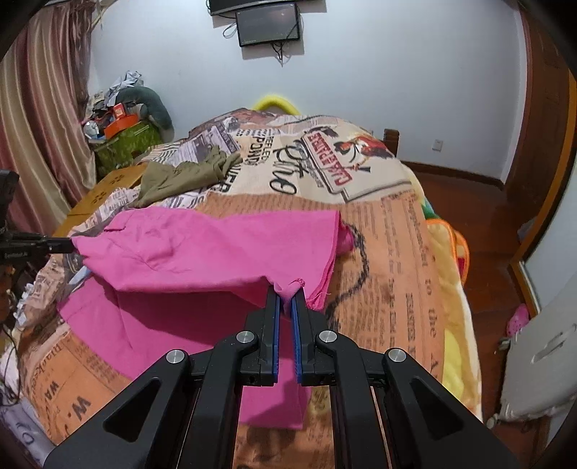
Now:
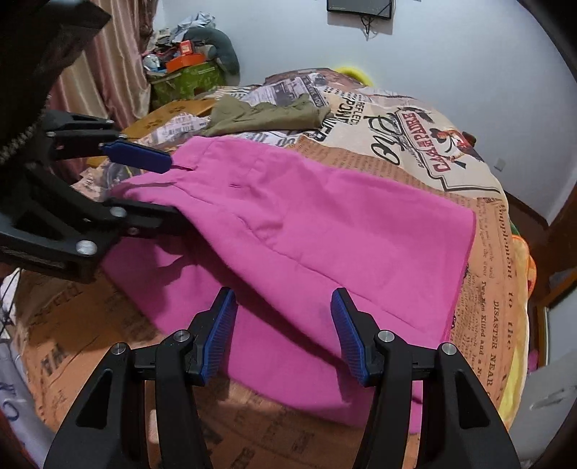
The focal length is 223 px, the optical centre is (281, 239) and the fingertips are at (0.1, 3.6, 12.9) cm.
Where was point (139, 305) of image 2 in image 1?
[94, 349]
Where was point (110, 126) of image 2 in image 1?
[41, 237]
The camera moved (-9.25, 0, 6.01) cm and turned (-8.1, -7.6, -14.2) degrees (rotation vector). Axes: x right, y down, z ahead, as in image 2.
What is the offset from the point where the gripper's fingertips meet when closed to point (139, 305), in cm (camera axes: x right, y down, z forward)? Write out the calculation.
In image 1: (94, 349)
Lens distortion: too large to triangulate
Estimated depth ≈ 11.1 cm
Right of the camera ≈ -8.6 cm
Down from the camera ≈ 4.0 cm
Offset = (right, down, depth) − fingertips = (-8.6, 4.0, 11.1) − (0.1, 3.6, 12.9) = (-8.7, 0.4, -1.8) cm
Between the fingers? no
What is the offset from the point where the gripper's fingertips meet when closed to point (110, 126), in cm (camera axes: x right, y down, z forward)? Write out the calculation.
In image 1: (41, 237)
Lens distortion: too large to triangulate
Estimated depth ≈ 12.0 cm
Right of the camera ≈ -13.5 cm
Down from the camera ≈ -9.0 cm
Offset = (right, down, depth) − fingertips = (-13.5, -9.0, 12.0) − (0.1, 3.6, 12.9) = (-13.6, -12.6, -0.9) cm
Between the fingers? no
